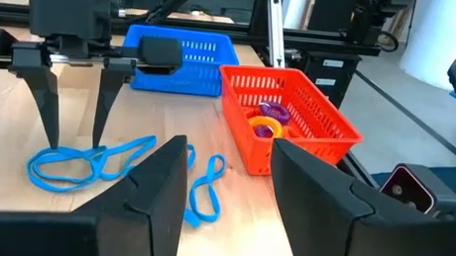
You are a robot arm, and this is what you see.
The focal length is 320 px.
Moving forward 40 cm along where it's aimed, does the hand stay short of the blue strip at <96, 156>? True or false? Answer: false
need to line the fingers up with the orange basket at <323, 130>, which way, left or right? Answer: right
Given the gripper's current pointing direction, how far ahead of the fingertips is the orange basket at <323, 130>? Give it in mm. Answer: 226 mm
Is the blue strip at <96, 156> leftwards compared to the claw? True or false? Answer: true
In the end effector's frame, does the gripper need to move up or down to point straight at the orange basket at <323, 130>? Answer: down
